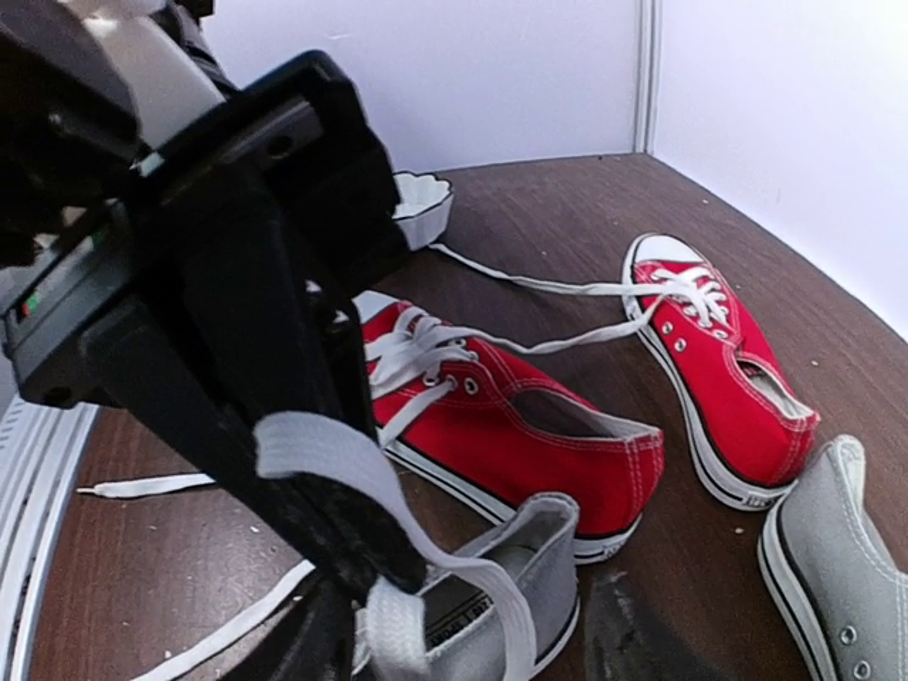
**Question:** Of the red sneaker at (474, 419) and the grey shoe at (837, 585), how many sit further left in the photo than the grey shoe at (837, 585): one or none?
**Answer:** one

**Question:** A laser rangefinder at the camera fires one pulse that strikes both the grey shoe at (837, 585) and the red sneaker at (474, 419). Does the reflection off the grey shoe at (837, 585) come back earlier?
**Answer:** yes

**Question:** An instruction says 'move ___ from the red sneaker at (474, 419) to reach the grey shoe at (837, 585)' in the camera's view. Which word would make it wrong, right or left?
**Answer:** left

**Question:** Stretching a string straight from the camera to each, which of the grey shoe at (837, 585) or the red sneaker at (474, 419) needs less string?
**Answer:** the grey shoe

